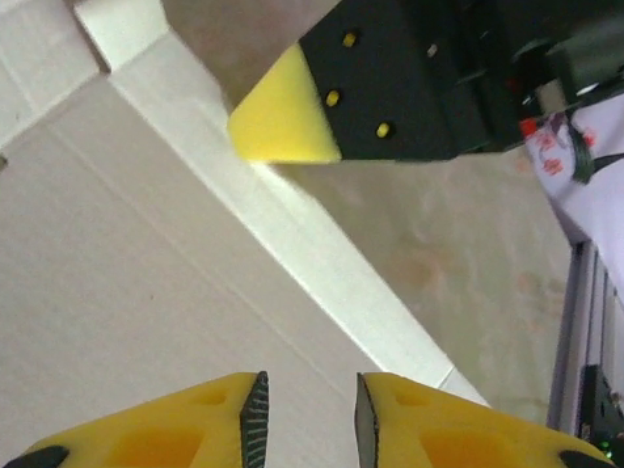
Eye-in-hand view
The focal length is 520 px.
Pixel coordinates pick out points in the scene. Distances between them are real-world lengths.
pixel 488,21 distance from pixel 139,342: 13.3 centimetres
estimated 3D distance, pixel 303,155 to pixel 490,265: 24.6 centimetres
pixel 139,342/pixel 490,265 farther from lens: Pixel 490,265
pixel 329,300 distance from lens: 21.6 centimetres
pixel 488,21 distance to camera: 13.9 centimetres
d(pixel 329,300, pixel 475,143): 9.3 centimetres
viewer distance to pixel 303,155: 15.5 centimetres
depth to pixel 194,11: 20.2 centimetres
